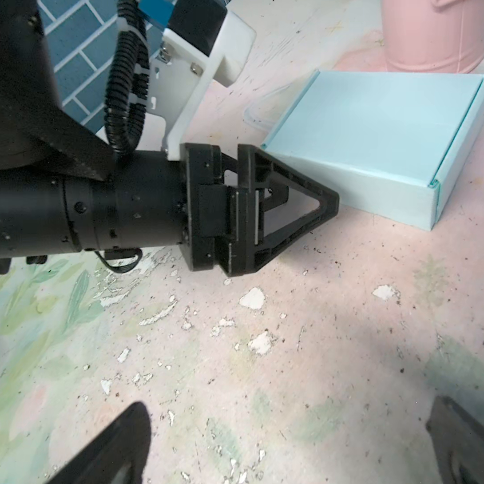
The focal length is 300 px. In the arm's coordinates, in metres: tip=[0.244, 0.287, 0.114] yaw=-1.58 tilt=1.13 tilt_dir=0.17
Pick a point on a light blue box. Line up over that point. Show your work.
Light blue box: pixel (377, 133)
Going straight down, the gripper lands at: (349, 442)
Gap right in the picture ≈ 0.056 m
Gap up in the picture ≈ 0.180 m
Picture right, in the arm's axes = (cos(yaw), sin(yaw)) = (cos(-1.58), sin(-1.58)) = (-0.009, -1.000)
Picture up, in the arm's axes = (-sin(yaw), cos(yaw)) = (1.000, -0.009)
Move = gap right × picture right + gap up × picture up = 0.056 × (-0.009, -1.000) + 0.180 × (1.000, -0.009) = (0.179, -0.058) m
New position = tip + move = (0.244, 0.287) + (0.179, -0.058) = (0.423, 0.229) m
Distance to move = √(0.179² + (-0.058)²) = 0.188 m
Already lined up (within 0.02 m)? 0.188 ≥ 0.02, so no
